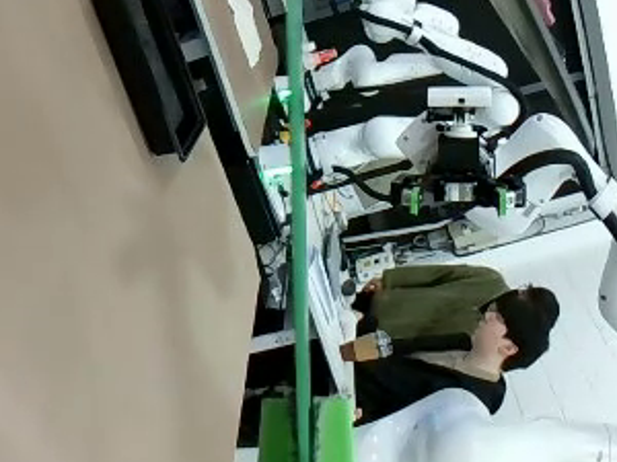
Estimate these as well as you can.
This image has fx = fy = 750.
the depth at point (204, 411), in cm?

Close to 63.3 centimeters.

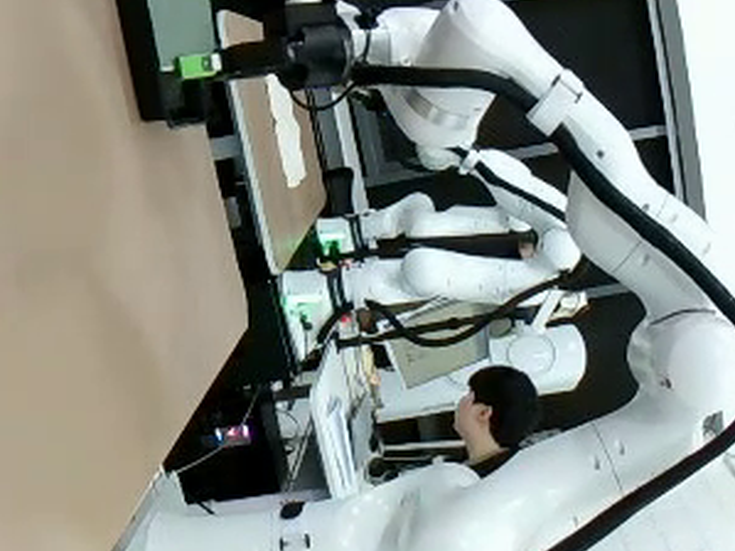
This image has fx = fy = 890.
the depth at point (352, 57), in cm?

Close to 93.2 centimeters.

